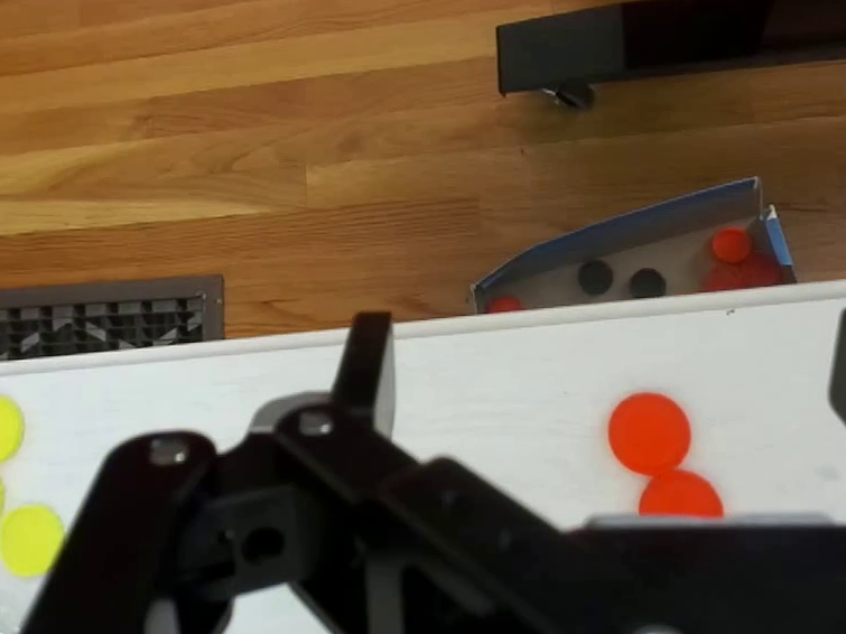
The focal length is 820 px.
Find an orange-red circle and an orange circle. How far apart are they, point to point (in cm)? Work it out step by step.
Orange-red circle: pixel (731, 243), depth ≈ 69.2 cm
Orange circle: pixel (645, 419), depth ≈ 32.1 cm
Gap in the image plane ≈ 16.7 cm
Depth gap = 69.2 - 32.1 = 37.1 cm
Distance = √(gap in the image plane² + depth gap²) = √(16.7² + 37.1²) = 40.7 cm
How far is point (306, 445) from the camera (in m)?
0.110
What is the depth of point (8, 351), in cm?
116.8
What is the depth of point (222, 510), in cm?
10.7
